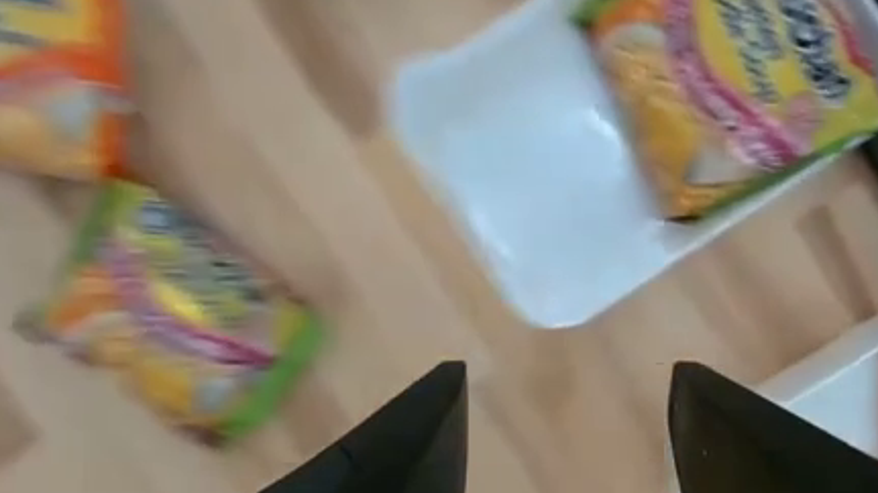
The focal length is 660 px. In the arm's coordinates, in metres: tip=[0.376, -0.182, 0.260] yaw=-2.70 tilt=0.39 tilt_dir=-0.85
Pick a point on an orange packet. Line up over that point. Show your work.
Orange packet: pixel (1, 27)
Spot straight below the gripper: (577, 319)
Error right in the picture ~ -0.312 m
Error up in the picture ~ 0.159 m
Picture right, in the arm's axes = (cos(yaw), sin(yaw)) = (cos(-2.70), sin(-2.70)) = (-0.904, -0.427)
Picture up, in the arm's axes = (-sin(yaw), cos(yaw)) = (0.427, -0.904)
Move = error right * picture right + error up * picture up = -0.312 * (-0.904, -0.427) + 0.159 * (0.427, -0.904) = (0.350, -0.011) m
Target = tip + move = (0.376, -0.182) + (0.350, -0.011) = (0.726, -0.193) m
Distance to move = sqrt(0.350**2 + (-0.011)**2) = 0.350 m
Lined up before moving (within 0.02 m)? 0.350 >= 0.02, so no
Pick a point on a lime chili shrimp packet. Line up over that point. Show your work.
Lime chili shrimp packet: pixel (726, 43)
Spot straight below the gripper: (577, 319)
Error right in the picture ~ 0.063 m
Error up in the picture ~ 0.121 m
Picture right, in the arm's axes = (cos(yaw), sin(yaw)) = (cos(-2.70), sin(-2.70)) = (-0.904, -0.427)
Picture up, in the arm's axes = (-sin(yaw), cos(yaw)) = (0.427, -0.904)
Move = error right * picture right + error up * picture up = 0.063 * (-0.904, -0.427) + 0.121 * (0.427, -0.904) = (-0.005, -0.136) m
Target = tip + move = (0.376, -0.182) + (-0.005, -0.136) = (0.371, -0.318) m
Distance to move = sqrt((-0.005)**2 + (-0.136)**2) = 0.136 m
Lined up before moving (within 0.02 m)? 0.136 >= 0.02, so no
